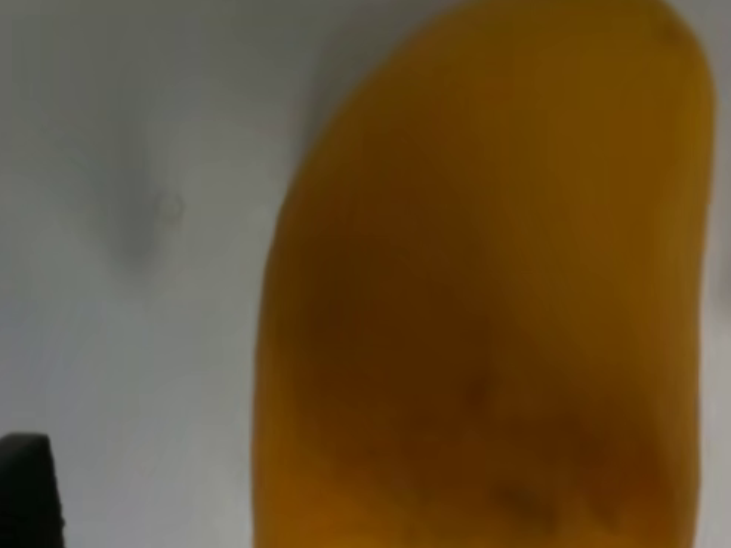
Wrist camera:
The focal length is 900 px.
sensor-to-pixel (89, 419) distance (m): 0.170
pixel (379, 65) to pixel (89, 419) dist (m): 0.084
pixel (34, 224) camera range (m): 0.161
